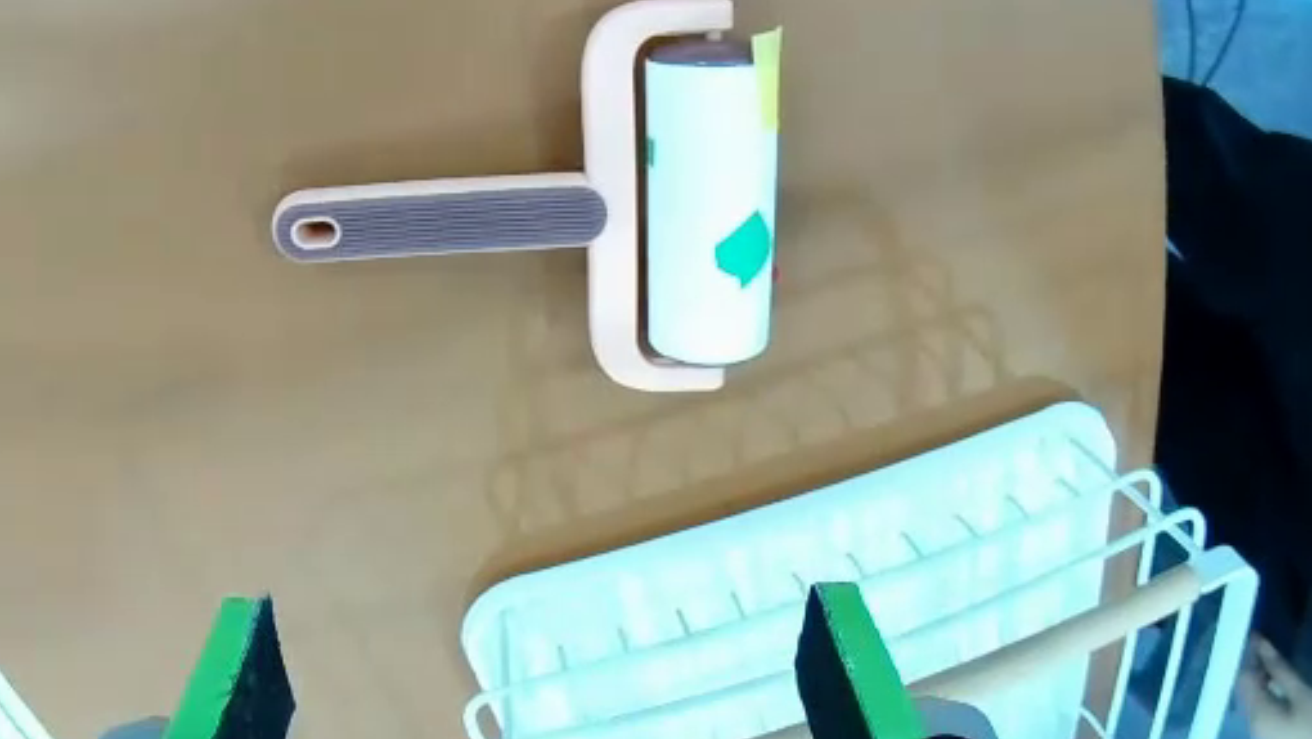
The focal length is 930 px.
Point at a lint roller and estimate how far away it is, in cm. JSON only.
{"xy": [711, 83], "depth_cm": 26.9}
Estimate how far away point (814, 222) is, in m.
0.335
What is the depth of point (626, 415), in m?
0.363
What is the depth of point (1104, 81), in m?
0.319
